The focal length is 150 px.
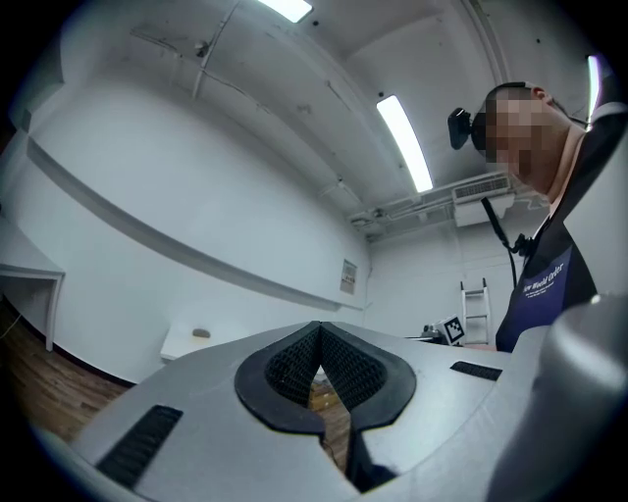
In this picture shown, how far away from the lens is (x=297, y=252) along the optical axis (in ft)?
6.530

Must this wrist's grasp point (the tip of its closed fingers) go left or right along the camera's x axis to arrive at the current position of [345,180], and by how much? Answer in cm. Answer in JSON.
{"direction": "right", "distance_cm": 46.3}

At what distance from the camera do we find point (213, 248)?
126.8cm

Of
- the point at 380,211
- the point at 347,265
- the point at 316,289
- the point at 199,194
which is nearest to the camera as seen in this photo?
the point at 199,194

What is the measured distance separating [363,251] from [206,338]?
3114mm

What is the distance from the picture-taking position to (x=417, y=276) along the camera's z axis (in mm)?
2474

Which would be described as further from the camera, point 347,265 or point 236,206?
point 347,265

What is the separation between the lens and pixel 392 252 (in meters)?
3.030

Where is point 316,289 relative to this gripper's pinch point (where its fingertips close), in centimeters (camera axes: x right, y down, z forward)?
(-1.1, 52.6, 200.0)

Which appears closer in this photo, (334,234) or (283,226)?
(283,226)

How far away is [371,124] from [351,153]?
53.9 cm

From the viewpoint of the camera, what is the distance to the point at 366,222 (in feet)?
9.672

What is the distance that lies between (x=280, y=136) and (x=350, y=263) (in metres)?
2.438

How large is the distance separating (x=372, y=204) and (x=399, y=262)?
1.323 metres

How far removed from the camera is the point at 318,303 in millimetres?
2309

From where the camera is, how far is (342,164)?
2.206m

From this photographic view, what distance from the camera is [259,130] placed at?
167.2 centimetres

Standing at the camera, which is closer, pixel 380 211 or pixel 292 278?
pixel 292 278

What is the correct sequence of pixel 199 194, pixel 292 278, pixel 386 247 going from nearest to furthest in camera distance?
pixel 199 194 < pixel 292 278 < pixel 386 247

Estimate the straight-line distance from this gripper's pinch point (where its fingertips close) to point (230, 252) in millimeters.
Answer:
1552

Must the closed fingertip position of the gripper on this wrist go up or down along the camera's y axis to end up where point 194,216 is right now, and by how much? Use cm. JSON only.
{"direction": "up", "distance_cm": 38.0}

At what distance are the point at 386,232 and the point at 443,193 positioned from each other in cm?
146.9

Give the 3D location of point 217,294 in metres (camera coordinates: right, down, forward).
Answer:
(-1.052, 0.474, 1.364)

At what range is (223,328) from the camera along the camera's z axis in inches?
51.97

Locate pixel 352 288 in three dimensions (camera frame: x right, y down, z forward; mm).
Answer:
(691, 743, 2740)

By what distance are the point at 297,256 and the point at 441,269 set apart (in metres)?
2.524

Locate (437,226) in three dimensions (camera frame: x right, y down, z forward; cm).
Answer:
(244.8, -47.1, 250.9)
